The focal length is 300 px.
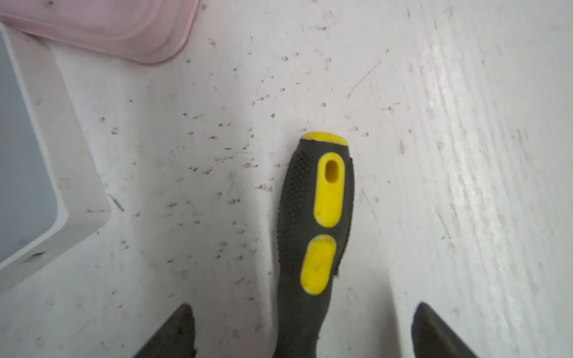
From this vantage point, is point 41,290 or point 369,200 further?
point 41,290

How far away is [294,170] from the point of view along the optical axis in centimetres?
10.5

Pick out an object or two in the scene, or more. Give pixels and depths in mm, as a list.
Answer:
- screwdriver (313, 237): 100 mm

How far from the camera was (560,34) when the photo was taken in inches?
4.14

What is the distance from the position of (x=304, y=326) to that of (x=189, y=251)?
0.058 meters

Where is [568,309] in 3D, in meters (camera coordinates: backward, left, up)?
(-0.102, -0.097, -0.042)

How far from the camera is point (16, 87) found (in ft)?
0.435

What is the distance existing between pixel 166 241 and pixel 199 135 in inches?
1.80

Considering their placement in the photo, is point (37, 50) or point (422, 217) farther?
point (37, 50)

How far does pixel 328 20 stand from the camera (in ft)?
0.411

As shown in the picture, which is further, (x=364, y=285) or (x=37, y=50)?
(x=37, y=50)

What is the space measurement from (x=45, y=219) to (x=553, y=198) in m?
0.193

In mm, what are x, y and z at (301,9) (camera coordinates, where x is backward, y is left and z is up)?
(-128, -7, 72)

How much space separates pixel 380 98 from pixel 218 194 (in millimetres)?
79

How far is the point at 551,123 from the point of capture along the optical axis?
0.344ft

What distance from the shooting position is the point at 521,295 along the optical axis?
105mm

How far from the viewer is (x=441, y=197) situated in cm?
11.2

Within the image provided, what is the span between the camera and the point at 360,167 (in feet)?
0.391
